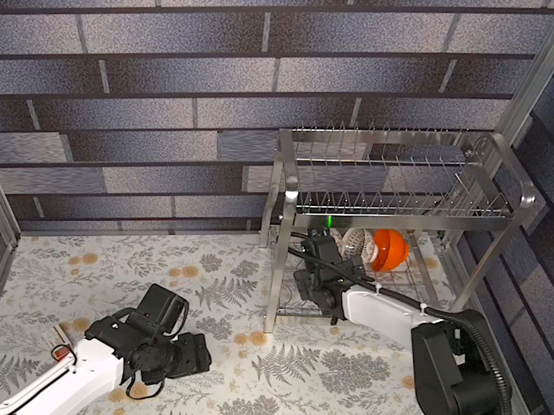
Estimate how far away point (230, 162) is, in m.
1.104
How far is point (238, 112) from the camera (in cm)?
101.3
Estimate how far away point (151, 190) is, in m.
1.176
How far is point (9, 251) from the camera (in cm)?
126.1
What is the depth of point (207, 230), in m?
1.271
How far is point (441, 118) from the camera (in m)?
1.023
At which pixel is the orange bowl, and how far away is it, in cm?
(393, 246), 106.4 cm
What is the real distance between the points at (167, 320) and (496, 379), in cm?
41.5
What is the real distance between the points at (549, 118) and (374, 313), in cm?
62.2
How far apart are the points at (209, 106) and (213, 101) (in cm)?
1.8
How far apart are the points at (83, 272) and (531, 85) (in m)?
1.067
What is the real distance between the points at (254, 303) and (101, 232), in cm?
48.1
